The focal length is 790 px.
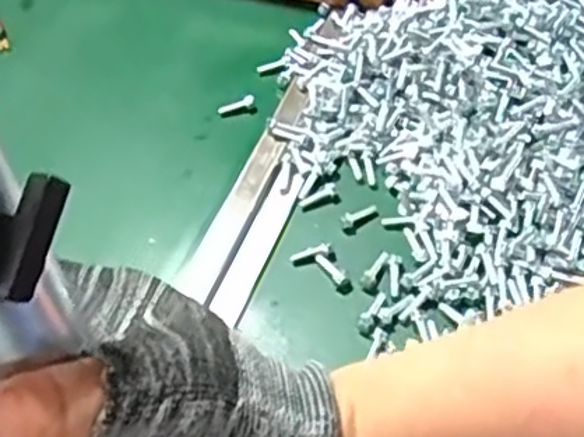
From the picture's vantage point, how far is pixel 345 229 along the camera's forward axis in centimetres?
48.3

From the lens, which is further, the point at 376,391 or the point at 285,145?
the point at 285,145

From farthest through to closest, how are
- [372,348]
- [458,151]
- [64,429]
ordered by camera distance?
[458,151]
[372,348]
[64,429]

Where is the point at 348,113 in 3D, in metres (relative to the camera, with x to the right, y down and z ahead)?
(0.038, -0.070, 0.524)

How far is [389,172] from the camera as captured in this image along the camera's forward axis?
1.646 feet

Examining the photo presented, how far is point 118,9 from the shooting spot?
606 mm

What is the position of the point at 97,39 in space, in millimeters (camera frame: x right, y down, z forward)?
(-141, -130, 576)

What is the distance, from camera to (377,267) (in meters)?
0.457

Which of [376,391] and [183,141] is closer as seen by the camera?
[376,391]

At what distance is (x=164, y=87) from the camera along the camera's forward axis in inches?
22.00

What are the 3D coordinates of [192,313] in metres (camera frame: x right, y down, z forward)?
(-0.028, 0.027, 0.229)

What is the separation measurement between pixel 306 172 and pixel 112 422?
328mm

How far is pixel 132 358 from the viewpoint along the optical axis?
0.664 feet

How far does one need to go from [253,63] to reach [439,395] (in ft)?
1.228

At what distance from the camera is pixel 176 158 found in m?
0.530

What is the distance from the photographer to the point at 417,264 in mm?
460

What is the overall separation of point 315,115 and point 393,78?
0.058m

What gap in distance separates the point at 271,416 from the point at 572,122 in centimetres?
33.7

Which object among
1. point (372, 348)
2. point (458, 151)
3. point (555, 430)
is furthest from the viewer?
point (458, 151)

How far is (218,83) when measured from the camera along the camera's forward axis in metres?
0.567

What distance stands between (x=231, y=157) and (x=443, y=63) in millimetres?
155

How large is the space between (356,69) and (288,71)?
0.181 ft

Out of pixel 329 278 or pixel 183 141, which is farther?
pixel 183 141
